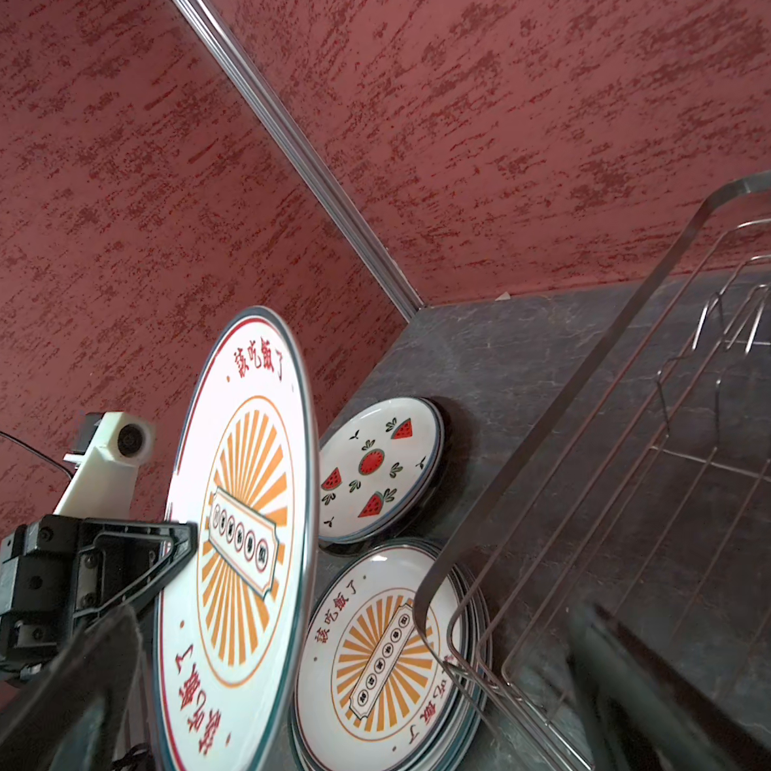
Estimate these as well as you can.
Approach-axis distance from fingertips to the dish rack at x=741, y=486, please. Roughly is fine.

The dish rack at x=741, y=486: 18 cm.

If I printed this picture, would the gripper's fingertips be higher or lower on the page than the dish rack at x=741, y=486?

In the picture, the gripper's fingertips appear lower than the dish rack at x=741, y=486.

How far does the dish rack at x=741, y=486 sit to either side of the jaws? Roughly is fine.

Probably 28 cm to the right.

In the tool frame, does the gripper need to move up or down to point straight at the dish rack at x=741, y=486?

Shift down.

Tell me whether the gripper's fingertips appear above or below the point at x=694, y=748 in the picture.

In the picture, the gripper's fingertips are above the point at x=694, y=748.

